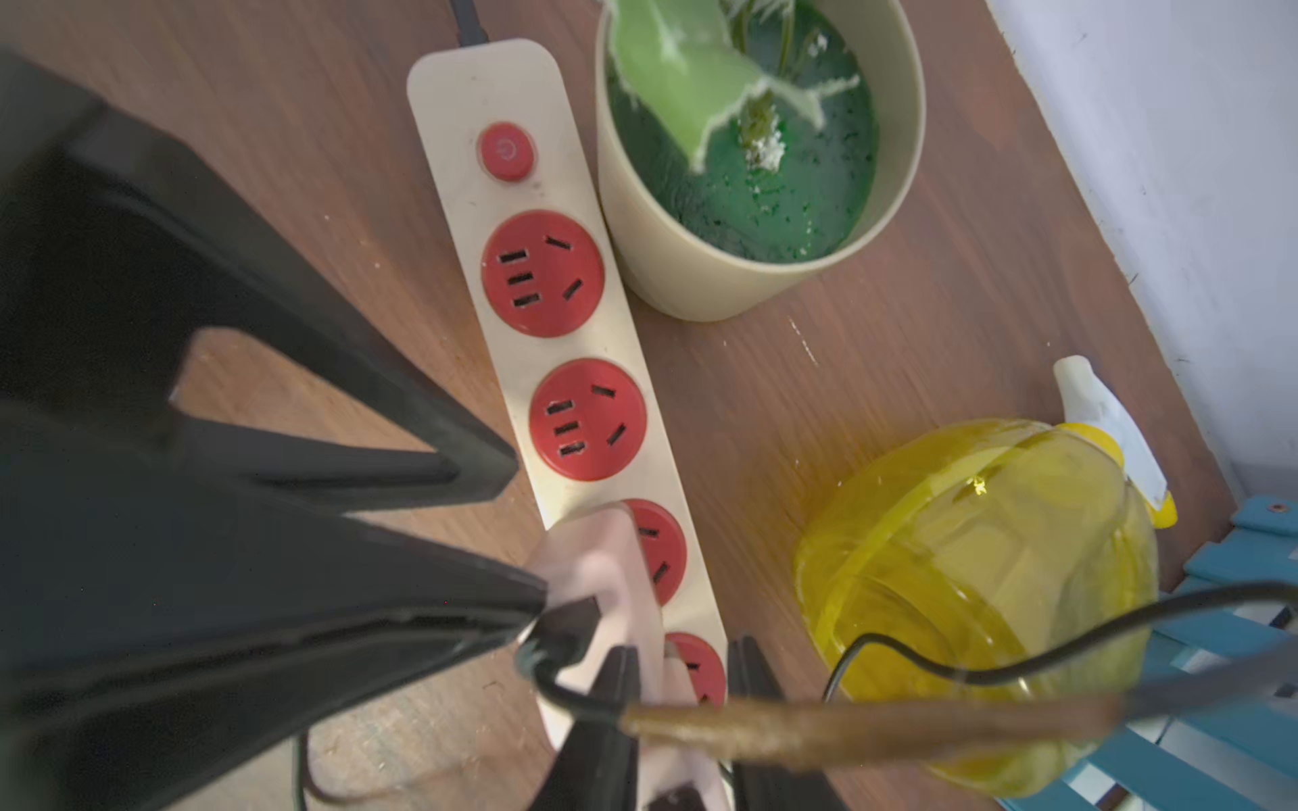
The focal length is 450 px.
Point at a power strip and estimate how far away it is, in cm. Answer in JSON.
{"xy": [568, 347], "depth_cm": 15.0}
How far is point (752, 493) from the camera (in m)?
0.195
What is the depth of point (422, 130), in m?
0.143
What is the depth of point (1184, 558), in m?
0.238
